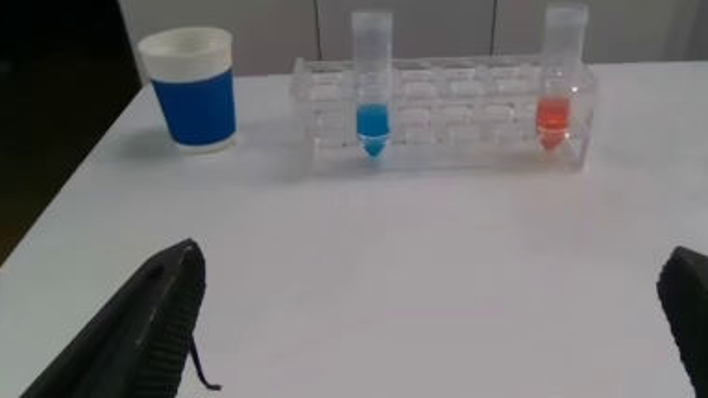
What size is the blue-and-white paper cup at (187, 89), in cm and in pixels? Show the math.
True span ~ 10.8 cm
Endpoints: (185, 28), (190, 150)
Apparent span = sqrt((190 - 185)**2 + (150 - 28)**2) = 122 px
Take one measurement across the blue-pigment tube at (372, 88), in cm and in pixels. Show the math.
True span ~ 10.9 cm
Endpoints: (372, 12), (372, 156)
Apparent span = 156 - 12 = 144 px
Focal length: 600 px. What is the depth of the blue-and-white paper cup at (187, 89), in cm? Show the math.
Depth = focal length * true span / apparent span = 600 * 10.8 / 122 = 53.1 cm
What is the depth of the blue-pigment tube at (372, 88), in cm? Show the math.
Depth = focal length * true span / apparent span = 600 * 10.9 / 144 = 45.4 cm
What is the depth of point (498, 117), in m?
0.479
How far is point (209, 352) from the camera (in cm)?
34.5
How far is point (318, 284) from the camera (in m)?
0.390
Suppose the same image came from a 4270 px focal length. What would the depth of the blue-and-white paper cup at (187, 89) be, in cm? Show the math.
Depth = focal length * true span / apparent span = 4270 * 10.8 / 122 = 378.0 cm
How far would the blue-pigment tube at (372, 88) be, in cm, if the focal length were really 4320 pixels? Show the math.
Depth = focal length * true span / apparent span = 4320 * 10.9 / 144 = 327.0 cm
